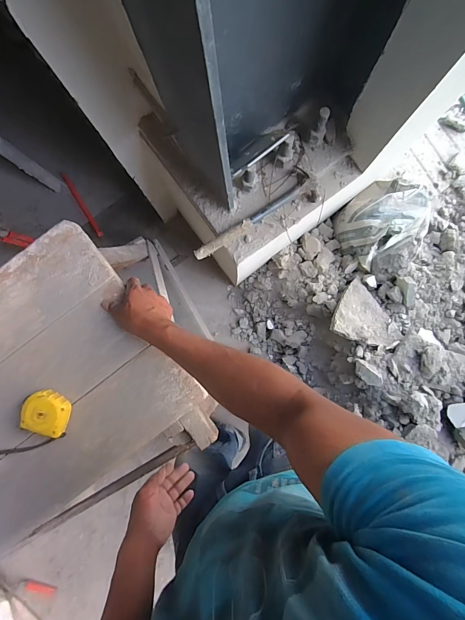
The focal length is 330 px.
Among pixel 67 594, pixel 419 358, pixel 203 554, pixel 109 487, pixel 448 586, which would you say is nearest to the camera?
pixel 448 586

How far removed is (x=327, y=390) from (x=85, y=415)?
0.906m

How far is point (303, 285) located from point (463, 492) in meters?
1.024

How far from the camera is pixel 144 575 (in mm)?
468

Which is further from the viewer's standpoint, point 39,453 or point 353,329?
point 353,329

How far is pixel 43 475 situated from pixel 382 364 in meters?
0.976

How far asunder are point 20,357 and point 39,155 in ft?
4.047

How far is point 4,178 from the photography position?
1.304 metres

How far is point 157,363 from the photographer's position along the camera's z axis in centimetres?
55.7

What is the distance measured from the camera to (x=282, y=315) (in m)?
1.281

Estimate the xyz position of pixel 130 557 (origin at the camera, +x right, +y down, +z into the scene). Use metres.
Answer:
(-0.147, 0.359, 0.471)

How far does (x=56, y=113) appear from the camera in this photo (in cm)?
135.4

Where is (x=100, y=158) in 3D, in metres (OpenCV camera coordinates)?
(-0.577, -0.666, 1.436)

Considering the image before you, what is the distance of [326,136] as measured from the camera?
756 millimetres

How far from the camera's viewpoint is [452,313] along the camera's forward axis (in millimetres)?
1167

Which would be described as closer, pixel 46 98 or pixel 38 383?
pixel 38 383

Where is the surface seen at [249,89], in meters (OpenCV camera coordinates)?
(0.030, -0.393, 0.584)

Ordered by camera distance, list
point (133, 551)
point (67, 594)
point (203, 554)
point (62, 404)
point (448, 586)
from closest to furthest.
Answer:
point (448, 586) → point (203, 554) → point (133, 551) → point (62, 404) → point (67, 594)

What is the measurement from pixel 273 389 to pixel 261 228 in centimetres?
51.1

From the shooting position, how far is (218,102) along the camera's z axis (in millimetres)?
392

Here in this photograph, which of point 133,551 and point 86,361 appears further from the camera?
point 86,361

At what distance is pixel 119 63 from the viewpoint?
62.3cm

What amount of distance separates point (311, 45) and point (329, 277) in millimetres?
718
